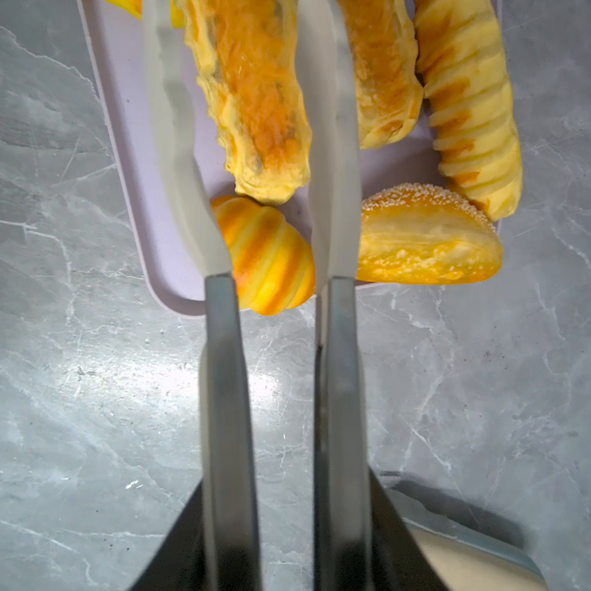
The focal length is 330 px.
**Question:** If the image is given a quarter turn counterclockwise, would the sesame bun at pixel (x=426, y=245) end up below or above the round striped bun at pixel (x=268, y=267)?
**Answer:** Above.

**Question:** Starting at the round striped bun at pixel (x=268, y=267) in the picture, which direction, right or left, leads horizontally to the sesame bun at pixel (x=426, y=245)?
**Answer:** Right.

